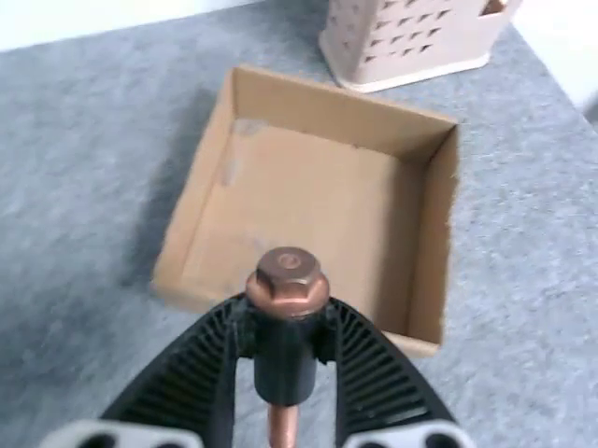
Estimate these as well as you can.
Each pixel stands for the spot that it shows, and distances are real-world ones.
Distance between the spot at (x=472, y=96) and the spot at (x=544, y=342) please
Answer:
20.7 centimeters
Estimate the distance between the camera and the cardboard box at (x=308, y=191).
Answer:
30.5 centimeters
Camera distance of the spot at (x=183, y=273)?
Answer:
26.6 centimeters
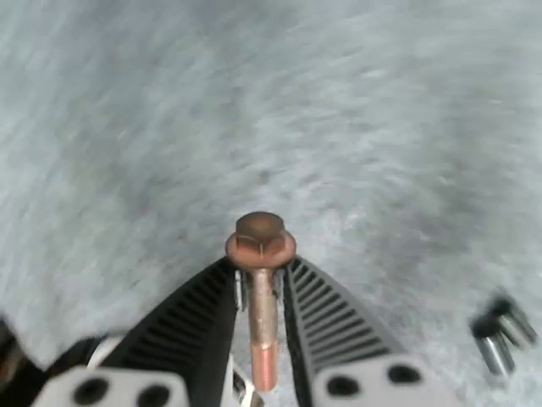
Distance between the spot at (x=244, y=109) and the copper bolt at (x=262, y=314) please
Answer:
13.1 centimeters
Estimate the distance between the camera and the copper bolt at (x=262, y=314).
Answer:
12.8 centimeters
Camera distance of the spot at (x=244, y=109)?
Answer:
22.2 centimeters
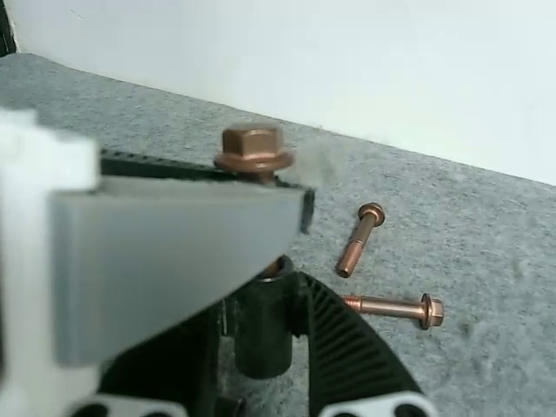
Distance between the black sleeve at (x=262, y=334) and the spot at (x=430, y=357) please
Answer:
13.2 centimeters
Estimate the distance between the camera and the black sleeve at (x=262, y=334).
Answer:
11.5 centimeters
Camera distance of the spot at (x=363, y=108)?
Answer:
42.3 centimeters
